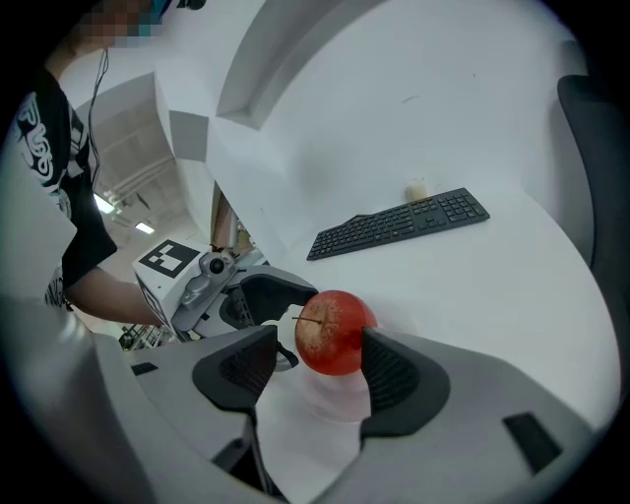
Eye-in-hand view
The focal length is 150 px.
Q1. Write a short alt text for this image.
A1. A wrist-camera view of gripper jaws around a red fruit, near a dark keyboard on a white table.

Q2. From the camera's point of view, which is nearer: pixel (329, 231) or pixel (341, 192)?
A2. pixel (329, 231)

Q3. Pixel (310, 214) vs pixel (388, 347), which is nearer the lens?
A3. pixel (388, 347)

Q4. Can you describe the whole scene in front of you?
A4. Your dark-tipped gripper jaws are around a red, apple-like fruit over a white surface, and a black keyboard lies farther back. On the left, a person in a black shirt with white graphics is next to another device bearing a black-and-white square marker. The fisheye view also takes in a bright room with ceiling lights.

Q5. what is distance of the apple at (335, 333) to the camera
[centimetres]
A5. 10.0 cm

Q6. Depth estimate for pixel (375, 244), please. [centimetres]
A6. 32.1 cm

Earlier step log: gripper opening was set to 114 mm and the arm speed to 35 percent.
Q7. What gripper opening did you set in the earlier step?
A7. The gripper opening was set to 114 mm.

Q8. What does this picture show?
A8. It shows a red fruit with a stem between your gripper's jaws above a white surface, with a black keyboard lying beyond it.

